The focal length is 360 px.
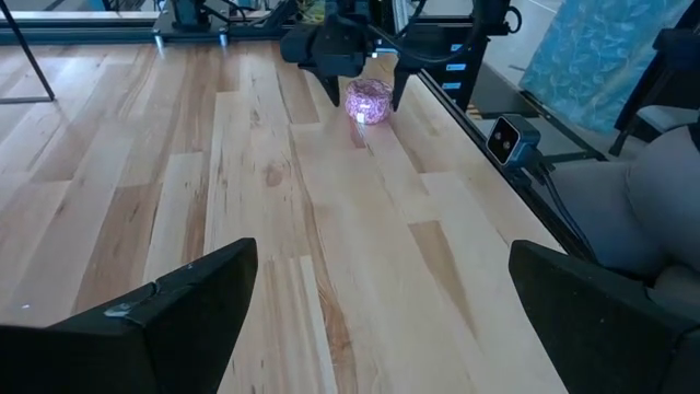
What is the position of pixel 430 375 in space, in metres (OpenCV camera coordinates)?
(0.052, 0.118, 0.238)

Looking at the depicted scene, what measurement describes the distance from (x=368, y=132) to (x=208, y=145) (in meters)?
0.194

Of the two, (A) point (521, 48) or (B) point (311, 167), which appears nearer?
(B) point (311, 167)

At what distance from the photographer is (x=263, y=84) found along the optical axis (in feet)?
1.754

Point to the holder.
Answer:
(370, 100)

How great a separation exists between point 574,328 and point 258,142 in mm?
391

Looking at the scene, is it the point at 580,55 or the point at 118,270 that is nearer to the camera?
the point at 118,270

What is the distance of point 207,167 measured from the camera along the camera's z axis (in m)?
0.383

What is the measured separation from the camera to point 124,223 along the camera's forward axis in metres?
0.318

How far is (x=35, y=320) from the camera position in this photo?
248mm

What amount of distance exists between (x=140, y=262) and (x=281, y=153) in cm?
18.5

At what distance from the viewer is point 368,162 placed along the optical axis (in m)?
0.408

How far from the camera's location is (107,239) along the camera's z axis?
0.996ft

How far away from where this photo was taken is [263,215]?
1.106ft

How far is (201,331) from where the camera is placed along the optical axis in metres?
0.077

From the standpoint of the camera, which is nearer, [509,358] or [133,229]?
[509,358]

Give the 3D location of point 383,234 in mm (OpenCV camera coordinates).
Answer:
(28, 31, 328)
